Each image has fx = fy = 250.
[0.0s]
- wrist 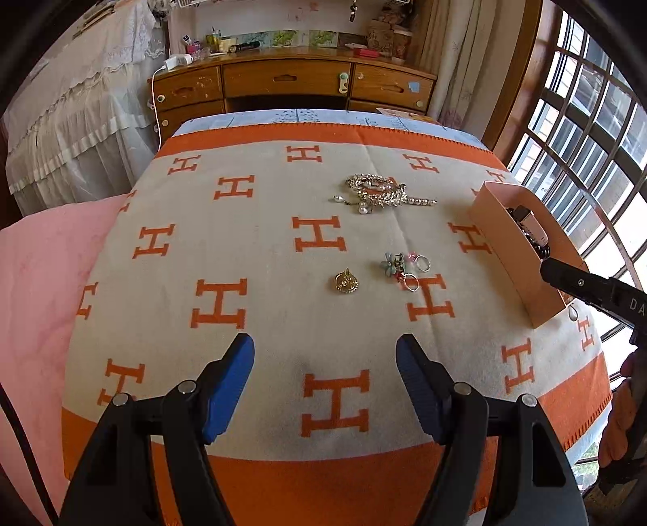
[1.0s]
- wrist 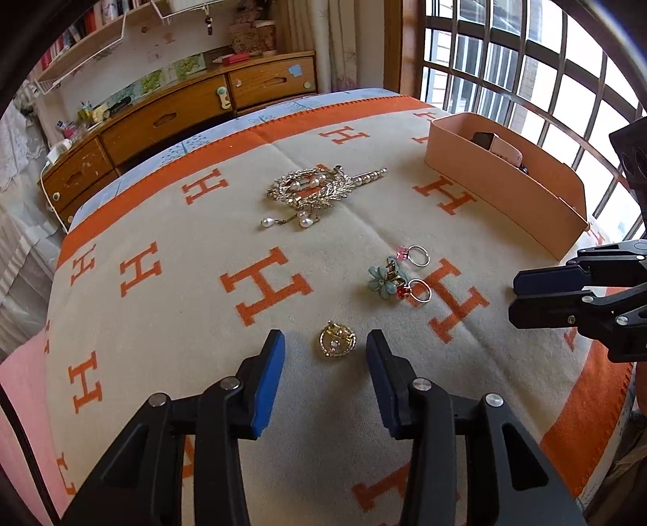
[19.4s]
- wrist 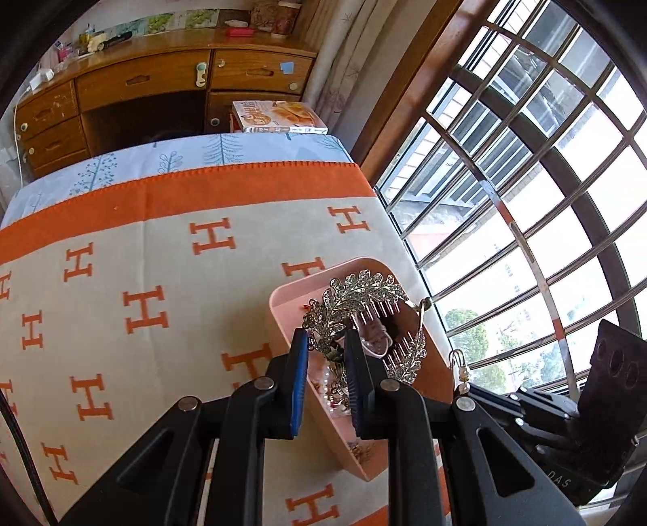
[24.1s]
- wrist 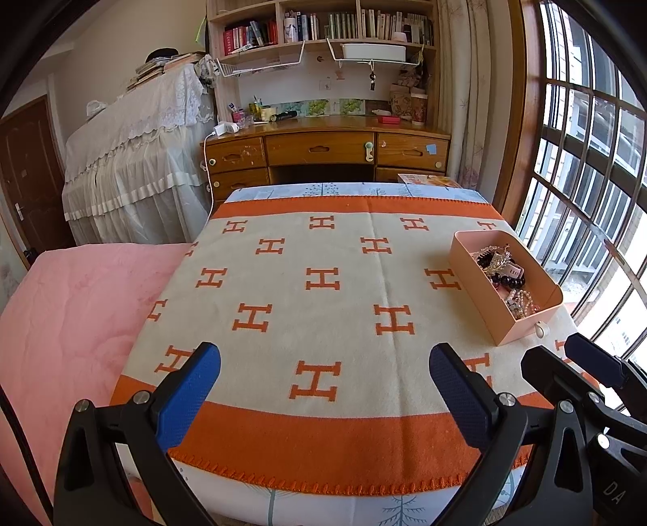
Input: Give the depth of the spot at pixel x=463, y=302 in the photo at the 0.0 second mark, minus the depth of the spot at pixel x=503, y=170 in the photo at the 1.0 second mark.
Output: 4 cm
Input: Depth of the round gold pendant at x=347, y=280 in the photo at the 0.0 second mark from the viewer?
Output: About 20 cm
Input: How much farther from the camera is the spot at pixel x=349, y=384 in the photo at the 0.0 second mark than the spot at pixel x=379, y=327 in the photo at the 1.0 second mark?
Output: 3 cm
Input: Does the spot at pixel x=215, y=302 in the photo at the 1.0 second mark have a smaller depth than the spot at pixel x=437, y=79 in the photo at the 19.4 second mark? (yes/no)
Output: Yes
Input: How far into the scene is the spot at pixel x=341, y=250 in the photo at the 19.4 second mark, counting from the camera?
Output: About 30 cm
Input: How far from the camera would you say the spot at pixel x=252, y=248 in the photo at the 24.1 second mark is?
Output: About 41 cm
